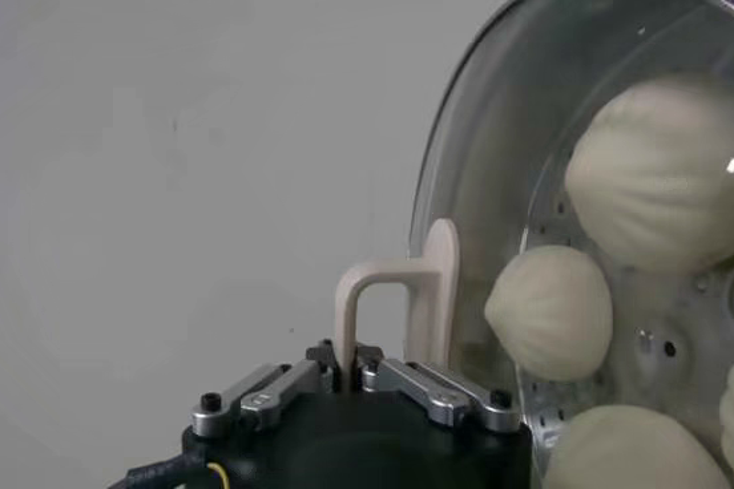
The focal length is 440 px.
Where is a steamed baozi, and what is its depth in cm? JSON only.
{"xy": [547, 312], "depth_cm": 22.8}
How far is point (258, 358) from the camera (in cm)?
52.2
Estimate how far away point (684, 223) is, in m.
0.156
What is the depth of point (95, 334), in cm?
52.0
